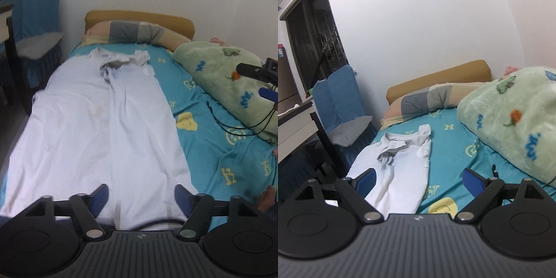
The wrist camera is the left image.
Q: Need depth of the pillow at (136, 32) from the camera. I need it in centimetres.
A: Close to 75.5 centimetres.
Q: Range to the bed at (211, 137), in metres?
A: Looks like 0.396 metres.
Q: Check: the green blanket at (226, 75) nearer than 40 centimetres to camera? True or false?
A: False.
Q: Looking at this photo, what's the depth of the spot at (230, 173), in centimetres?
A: The camera is 32.9 centimetres from the spot at (230, 173).
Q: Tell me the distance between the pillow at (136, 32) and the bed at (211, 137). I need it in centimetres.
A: It comes to 72.7 centimetres.
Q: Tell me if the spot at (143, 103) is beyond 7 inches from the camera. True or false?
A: True.
